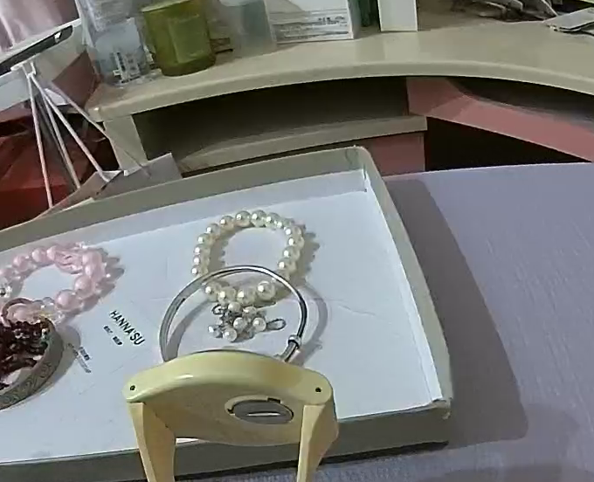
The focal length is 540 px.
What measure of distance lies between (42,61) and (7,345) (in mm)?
451

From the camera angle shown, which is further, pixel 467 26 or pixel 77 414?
pixel 467 26

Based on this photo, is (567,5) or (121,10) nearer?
(121,10)

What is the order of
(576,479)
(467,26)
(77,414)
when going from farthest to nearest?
(467,26), (77,414), (576,479)

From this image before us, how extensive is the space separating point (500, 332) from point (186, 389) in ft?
0.52

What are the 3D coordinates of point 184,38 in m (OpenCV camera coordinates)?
(-0.127, -0.252, 0.617)

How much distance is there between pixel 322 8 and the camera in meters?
0.65

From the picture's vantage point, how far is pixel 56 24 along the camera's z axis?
0.85 metres

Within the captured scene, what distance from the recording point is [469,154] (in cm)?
68.3

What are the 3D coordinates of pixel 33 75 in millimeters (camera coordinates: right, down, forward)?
(-286, -203, 542)

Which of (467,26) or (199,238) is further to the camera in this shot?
(467,26)

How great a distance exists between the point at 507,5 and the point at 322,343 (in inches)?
26.73

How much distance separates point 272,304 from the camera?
25.7 cm

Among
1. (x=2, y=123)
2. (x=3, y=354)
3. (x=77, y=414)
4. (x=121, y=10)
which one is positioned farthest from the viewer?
(x=2, y=123)

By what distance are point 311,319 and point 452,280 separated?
71 millimetres

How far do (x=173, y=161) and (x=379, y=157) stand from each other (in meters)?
0.26

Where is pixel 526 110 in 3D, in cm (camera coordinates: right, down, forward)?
(25.8, -15.8, 56.2)

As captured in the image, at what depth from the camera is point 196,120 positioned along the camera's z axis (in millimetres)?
715

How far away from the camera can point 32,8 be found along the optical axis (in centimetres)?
81.7

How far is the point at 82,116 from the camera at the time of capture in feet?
1.92

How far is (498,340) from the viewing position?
0.714 feet

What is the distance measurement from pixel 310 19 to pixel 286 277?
49.6 cm

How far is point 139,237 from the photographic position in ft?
1.07
